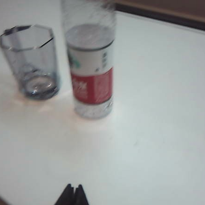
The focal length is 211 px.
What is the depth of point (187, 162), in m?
0.271
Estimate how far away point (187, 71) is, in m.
0.408
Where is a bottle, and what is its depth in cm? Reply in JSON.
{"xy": [91, 70], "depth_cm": 25.7}
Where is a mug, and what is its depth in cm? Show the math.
Pixel: (34, 63)
Opposite edges: (24, 25), (33, 99)
Span in the image = √((33 − 24)² + (99 − 25)²) = 75 px
True span ≈ 11.6 cm
Distance = focal length × true span ÷ span in the image = 211 × 11.6 ÷ 75 = 32.6 cm
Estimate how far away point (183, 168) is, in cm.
26.5
